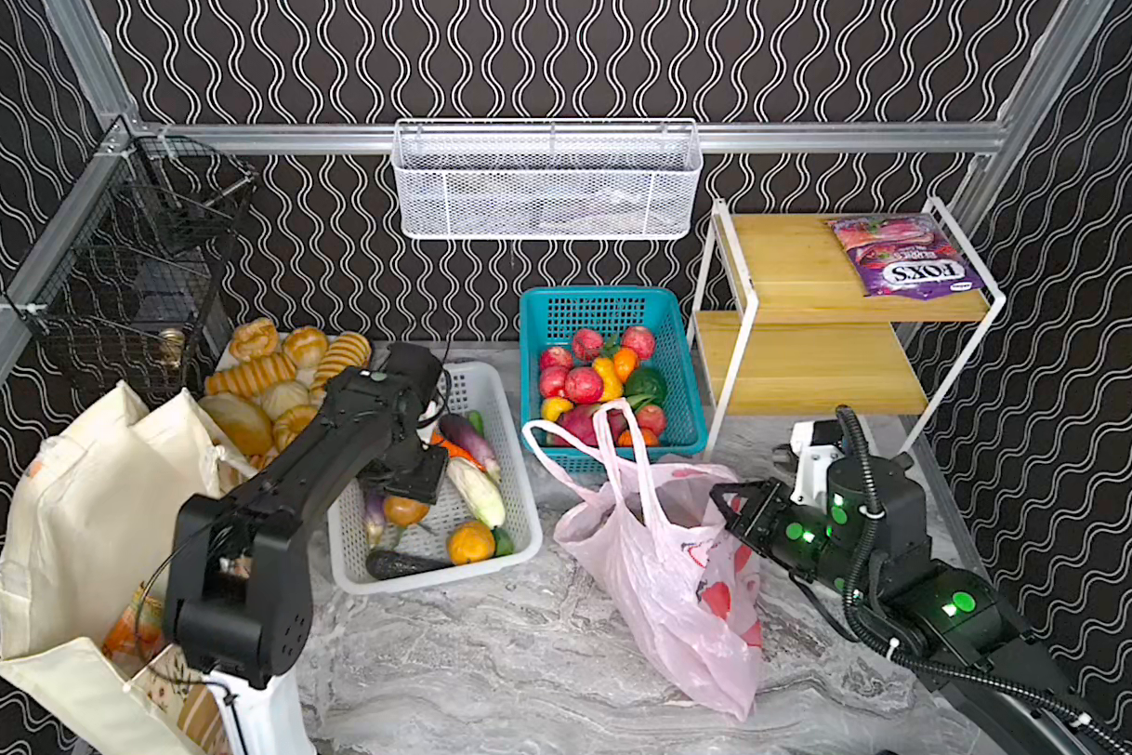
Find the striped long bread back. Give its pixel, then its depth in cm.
(246, 377), 113.2 cm
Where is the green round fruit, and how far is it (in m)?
(644, 384), 1.095 m
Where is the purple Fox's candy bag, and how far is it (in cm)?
(911, 254), 82.2 cm
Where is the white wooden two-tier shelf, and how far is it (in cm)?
(797, 313), 80.5 cm
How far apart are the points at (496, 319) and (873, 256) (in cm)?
61.5
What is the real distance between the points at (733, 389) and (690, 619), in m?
0.315
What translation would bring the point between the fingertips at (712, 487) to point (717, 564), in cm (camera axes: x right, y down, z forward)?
1.7, 9.1, 4.4
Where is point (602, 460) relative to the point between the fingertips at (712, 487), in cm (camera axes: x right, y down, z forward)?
-11.1, -2.6, 4.6
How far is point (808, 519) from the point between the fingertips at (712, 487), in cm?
12.9
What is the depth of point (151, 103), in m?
0.932
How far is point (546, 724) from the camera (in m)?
0.836
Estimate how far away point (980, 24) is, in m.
0.857
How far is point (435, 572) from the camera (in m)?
0.848
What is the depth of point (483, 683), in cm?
86.7
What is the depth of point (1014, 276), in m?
0.951
